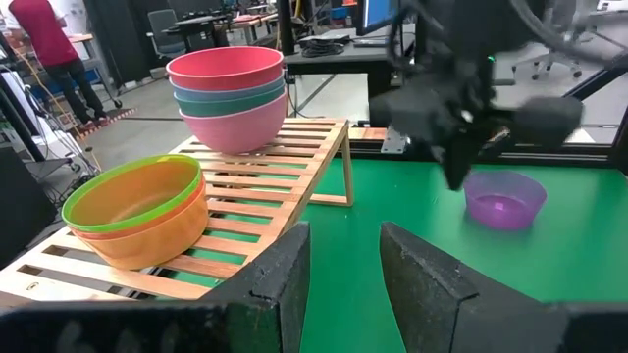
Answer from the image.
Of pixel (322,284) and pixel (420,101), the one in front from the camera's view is pixel (420,101).
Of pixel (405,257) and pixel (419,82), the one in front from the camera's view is pixel (405,257).
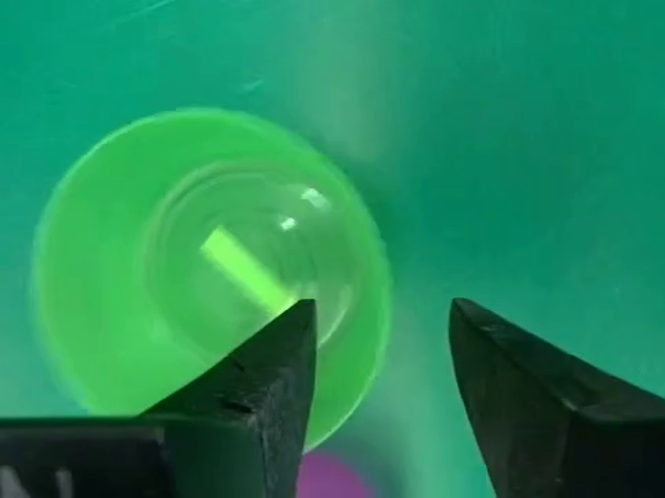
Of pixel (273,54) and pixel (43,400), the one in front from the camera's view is pixel (273,54).
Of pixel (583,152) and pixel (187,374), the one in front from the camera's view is pixel (583,152).
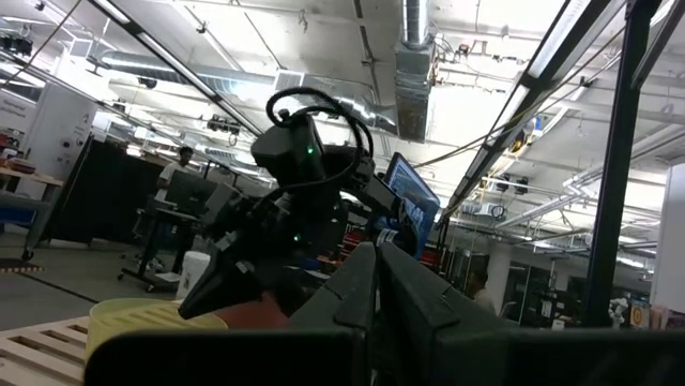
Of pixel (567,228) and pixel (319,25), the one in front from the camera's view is pixel (319,25).
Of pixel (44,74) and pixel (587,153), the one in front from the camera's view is pixel (587,153).
